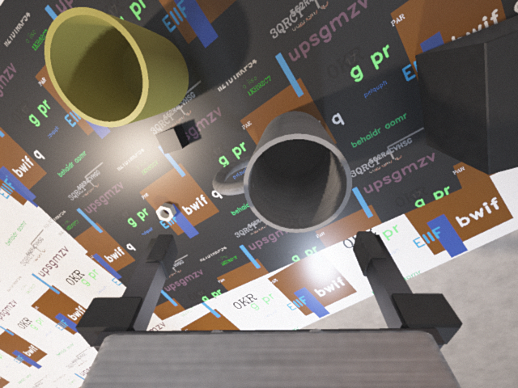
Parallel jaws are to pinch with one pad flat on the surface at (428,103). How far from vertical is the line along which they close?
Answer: Approx. 90°
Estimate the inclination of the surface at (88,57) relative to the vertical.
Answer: Approx. 1°
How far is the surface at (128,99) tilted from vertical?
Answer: Approx. 3°
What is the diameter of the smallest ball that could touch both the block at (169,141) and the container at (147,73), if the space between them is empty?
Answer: Approx. 1.7 cm
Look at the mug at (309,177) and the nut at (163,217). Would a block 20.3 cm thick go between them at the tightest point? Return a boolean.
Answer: False
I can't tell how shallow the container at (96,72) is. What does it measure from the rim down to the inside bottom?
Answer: Approx. 7.9 cm
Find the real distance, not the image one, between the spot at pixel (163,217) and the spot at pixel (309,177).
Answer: Approx. 18.6 cm
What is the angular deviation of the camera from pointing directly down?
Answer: Approx. 26°
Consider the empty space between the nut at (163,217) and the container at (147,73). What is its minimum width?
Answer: Approx. 10.9 cm
